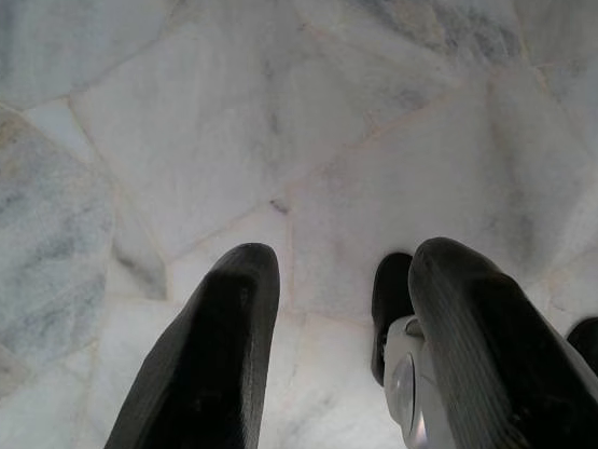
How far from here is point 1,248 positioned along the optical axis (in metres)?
0.710

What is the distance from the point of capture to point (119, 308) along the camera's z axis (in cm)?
68.8

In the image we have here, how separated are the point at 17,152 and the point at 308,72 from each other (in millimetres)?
477

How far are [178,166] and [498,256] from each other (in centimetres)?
50.0

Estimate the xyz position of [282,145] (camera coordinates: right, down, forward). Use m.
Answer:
(-0.024, -0.119, 0.666)

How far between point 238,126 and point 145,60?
181mm

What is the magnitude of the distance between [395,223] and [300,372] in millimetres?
265

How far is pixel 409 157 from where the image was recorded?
0.646 meters

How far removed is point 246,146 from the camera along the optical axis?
67.2cm

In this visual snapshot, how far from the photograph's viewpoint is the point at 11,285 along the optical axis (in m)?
0.707

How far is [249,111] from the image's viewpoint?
0.673 metres

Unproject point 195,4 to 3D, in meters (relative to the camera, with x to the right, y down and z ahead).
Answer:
(-0.159, -0.339, 0.684)

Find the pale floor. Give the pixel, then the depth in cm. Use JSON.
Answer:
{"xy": [182, 111], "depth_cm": 68.4}

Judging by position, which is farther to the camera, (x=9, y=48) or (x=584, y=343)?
(x=9, y=48)

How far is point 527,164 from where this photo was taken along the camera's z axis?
24.92 inches

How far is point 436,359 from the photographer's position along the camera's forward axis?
86 mm
